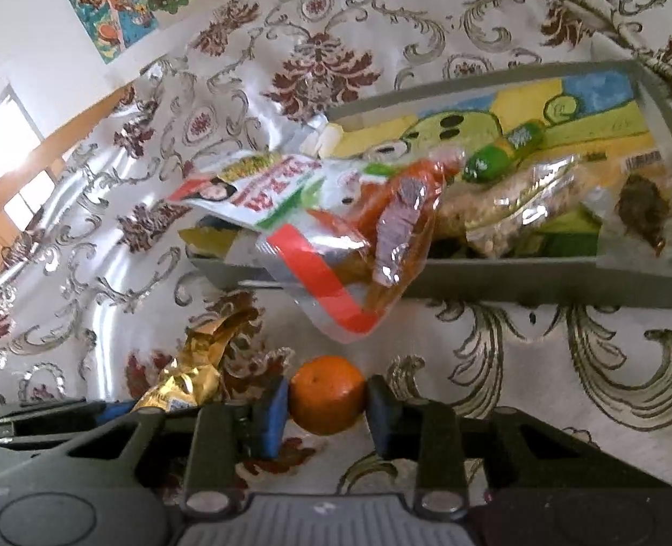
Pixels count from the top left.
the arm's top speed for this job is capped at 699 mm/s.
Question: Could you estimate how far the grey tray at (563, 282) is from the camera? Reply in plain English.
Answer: 15 cm or so.

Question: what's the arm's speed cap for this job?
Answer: the arm's speed is capped at 699 mm/s.

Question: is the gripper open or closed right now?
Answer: partly open, around the fruit

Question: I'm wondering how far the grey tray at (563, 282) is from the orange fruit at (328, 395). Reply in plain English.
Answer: Around 11 cm, point to point.

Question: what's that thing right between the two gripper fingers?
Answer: a small orange fruit

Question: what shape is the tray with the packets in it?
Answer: rectangular

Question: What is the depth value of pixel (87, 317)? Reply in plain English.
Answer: Roughly 27 cm.

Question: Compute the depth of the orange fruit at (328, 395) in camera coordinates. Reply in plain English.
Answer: 12 cm.

